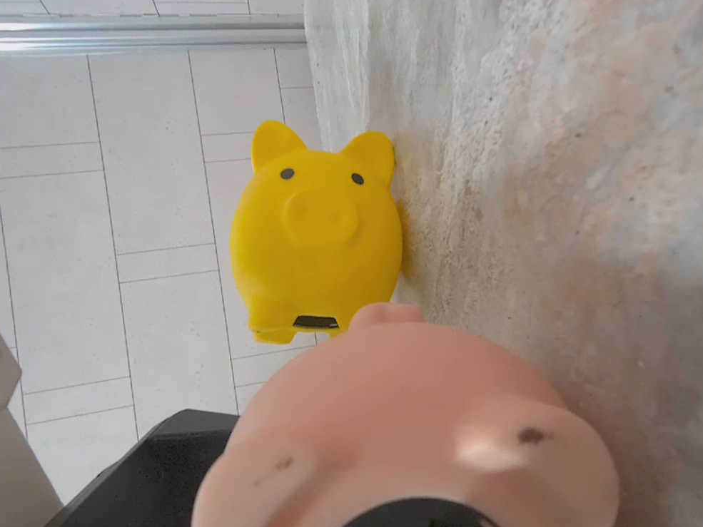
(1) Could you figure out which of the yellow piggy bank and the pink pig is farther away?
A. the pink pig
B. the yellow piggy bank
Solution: B
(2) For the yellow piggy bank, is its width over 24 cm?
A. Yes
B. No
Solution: B
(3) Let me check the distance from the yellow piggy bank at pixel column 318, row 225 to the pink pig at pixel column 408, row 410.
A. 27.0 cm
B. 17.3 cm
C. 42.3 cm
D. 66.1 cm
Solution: B
